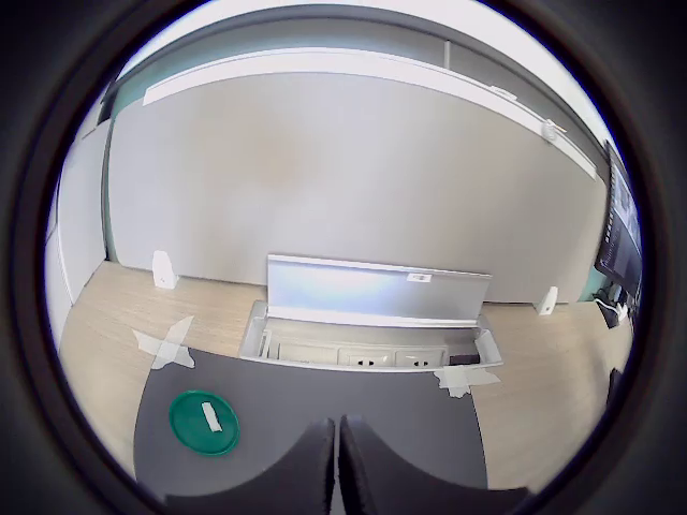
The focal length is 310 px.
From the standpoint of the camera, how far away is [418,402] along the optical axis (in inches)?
11.59

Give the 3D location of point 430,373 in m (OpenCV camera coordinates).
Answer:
(0.102, 0.130, 0.333)

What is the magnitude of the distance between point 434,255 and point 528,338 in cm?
23.0

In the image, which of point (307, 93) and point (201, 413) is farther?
point (307, 93)

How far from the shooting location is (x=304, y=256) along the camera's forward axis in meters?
0.39

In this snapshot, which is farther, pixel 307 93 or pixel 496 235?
pixel 496 235

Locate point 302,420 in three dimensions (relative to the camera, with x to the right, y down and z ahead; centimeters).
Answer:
(-4.4, 15.4, 26.3)

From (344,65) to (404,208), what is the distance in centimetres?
19.5

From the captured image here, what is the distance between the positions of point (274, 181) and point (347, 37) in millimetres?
234

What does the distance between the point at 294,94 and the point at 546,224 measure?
40.0 cm

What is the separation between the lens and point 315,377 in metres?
0.32

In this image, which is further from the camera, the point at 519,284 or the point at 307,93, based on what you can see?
the point at 519,284

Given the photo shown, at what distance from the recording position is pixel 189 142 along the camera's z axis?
29.5 cm

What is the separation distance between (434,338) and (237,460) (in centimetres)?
31.9

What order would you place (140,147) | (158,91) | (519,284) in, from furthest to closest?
1. (519,284)
2. (140,147)
3. (158,91)

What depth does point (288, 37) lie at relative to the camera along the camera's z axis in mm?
265

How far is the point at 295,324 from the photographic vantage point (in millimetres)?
408

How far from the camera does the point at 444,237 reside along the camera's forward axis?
0.38 m

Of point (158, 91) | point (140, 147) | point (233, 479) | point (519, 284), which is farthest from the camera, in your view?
point (519, 284)

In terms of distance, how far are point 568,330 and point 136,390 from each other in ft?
2.37

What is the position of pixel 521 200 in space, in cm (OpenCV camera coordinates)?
(24.3, -9.2, 34.1)

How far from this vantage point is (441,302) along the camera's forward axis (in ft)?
1.35

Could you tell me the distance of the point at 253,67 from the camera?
246mm
